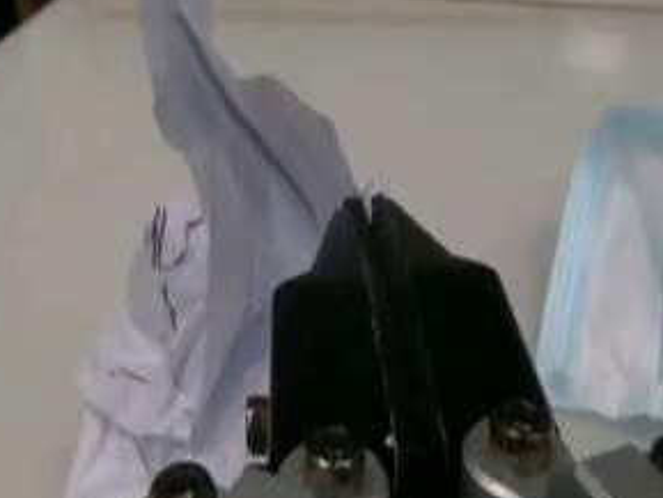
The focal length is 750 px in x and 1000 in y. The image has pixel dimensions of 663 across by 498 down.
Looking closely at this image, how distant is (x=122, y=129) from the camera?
1.253 ft

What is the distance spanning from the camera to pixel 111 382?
22.8 cm

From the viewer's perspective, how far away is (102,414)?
0.738 ft

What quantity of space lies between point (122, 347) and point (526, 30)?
26.1 cm

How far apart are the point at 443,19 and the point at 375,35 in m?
0.039

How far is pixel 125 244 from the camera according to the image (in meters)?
0.317

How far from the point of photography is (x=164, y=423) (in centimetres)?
21.6

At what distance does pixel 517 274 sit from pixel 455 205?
1.60 inches

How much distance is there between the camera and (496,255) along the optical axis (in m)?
0.286

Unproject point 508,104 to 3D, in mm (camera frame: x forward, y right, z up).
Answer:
(353, 83, 51)

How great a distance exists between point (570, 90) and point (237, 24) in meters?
0.200

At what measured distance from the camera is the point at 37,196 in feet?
1.145

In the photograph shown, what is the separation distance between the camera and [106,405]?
0.736 feet

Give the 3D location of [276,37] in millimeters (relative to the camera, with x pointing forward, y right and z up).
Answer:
(429, -32, 92)

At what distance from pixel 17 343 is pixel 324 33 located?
220mm

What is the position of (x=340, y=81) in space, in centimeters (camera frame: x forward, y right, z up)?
(38.7, 0.5, 6.5)

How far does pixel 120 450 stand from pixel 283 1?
29.3 cm

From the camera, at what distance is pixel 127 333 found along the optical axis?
0.770 feet
